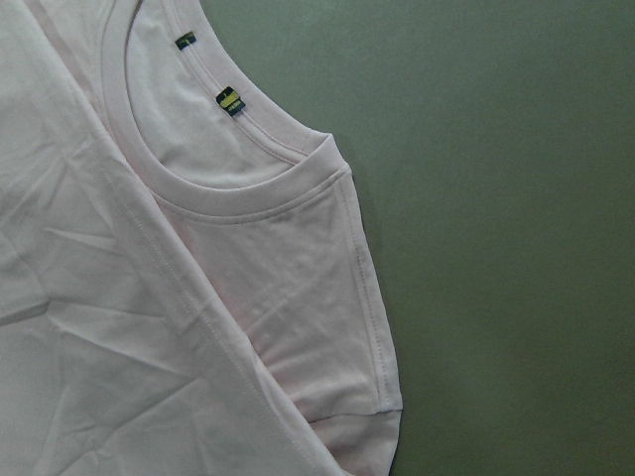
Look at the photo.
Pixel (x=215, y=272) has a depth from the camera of 270 mm.
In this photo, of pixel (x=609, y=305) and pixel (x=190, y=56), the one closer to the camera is pixel (x=609, y=305).
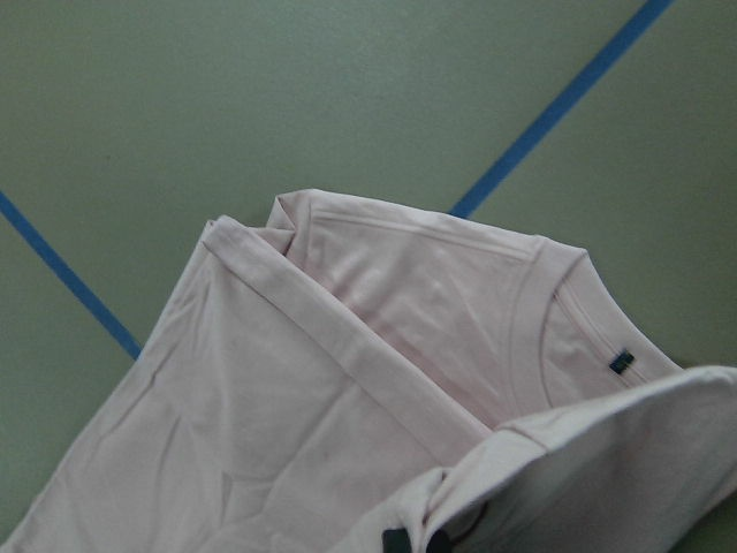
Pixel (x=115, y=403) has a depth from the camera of 332 mm.
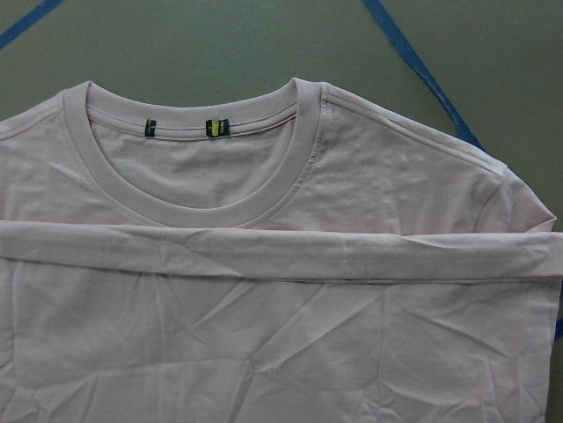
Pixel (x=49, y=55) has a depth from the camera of 306 mm.
